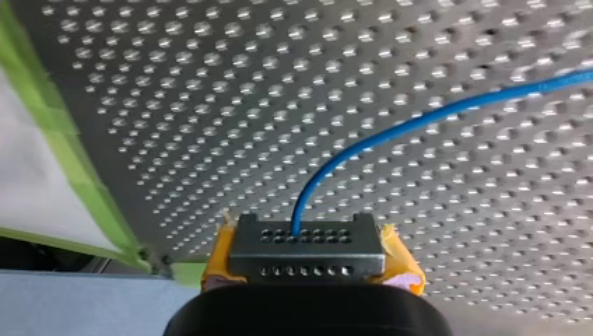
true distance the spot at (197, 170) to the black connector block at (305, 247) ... 25.6 cm
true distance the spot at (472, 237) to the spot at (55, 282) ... 49.2 cm
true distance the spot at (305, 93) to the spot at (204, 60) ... 6.8 cm
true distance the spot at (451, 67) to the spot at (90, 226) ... 41.9 cm
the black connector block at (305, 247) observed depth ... 11.1 cm
